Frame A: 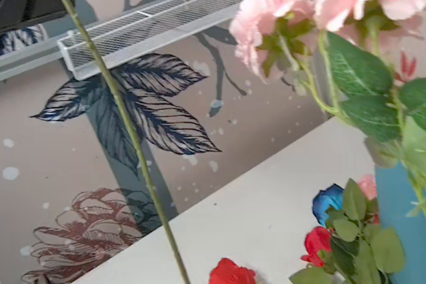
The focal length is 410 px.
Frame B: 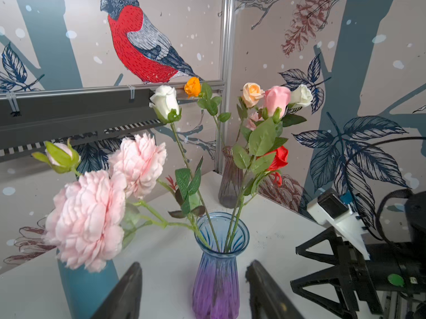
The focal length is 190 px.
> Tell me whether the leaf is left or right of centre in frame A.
right
